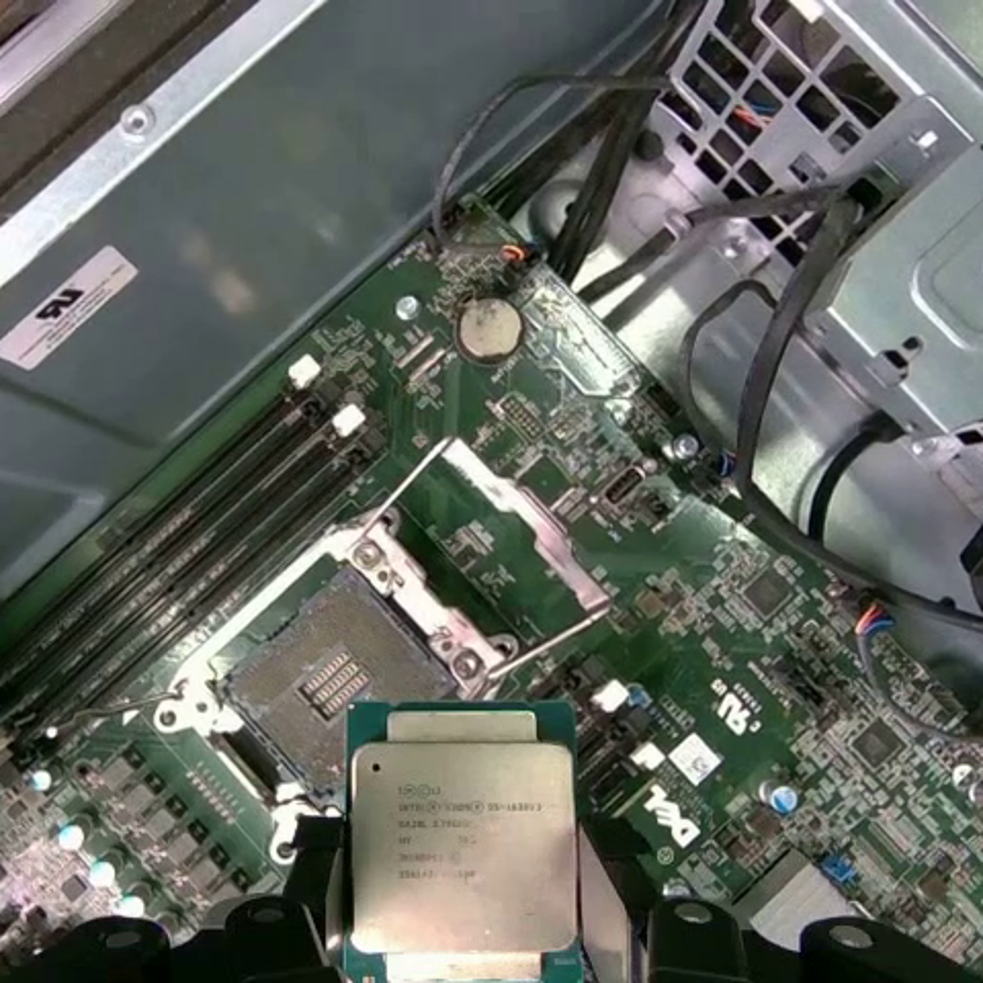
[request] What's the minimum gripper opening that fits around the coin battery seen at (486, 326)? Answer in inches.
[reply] Maybe 0.9 in.
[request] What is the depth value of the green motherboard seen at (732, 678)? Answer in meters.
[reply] I'd say 0.258 m.
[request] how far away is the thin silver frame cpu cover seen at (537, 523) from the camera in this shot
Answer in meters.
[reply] Somewhere near 0.260 m.
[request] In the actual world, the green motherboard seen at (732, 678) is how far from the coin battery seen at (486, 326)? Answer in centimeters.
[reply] Roughly 13.8 cm in a straight line.
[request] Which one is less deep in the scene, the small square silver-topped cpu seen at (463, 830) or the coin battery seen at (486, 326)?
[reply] Pretty sure it's the small square silver-topped cpu.
